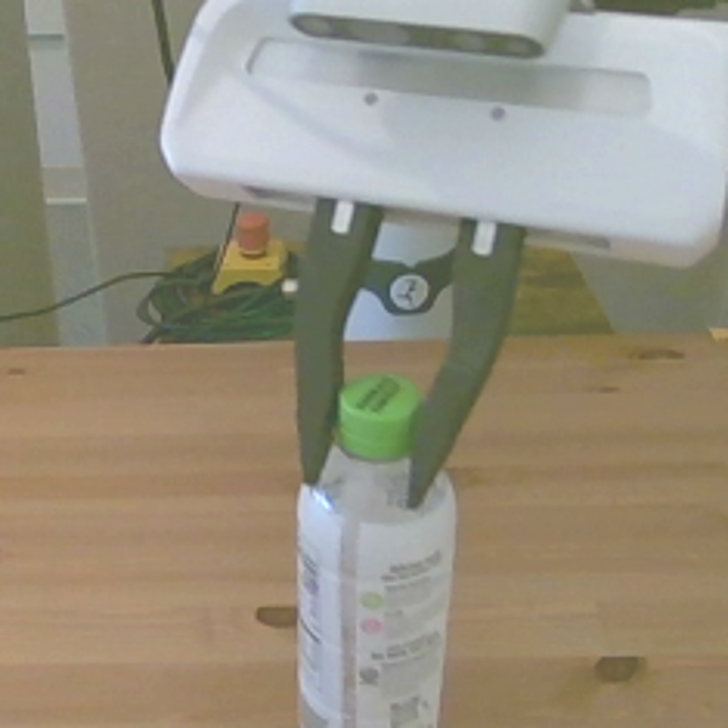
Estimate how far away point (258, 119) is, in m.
0.433
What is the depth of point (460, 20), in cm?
41.3
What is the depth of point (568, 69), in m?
0.403
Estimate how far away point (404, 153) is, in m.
0.414
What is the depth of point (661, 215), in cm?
38.6
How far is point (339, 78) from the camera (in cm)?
42.6
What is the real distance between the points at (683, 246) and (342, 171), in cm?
11.8
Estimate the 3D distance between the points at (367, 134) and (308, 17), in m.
0.052
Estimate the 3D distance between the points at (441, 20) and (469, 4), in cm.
1.6
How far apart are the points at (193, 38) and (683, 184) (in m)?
0.179
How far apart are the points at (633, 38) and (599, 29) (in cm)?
1.2
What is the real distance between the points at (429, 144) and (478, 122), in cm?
1.8
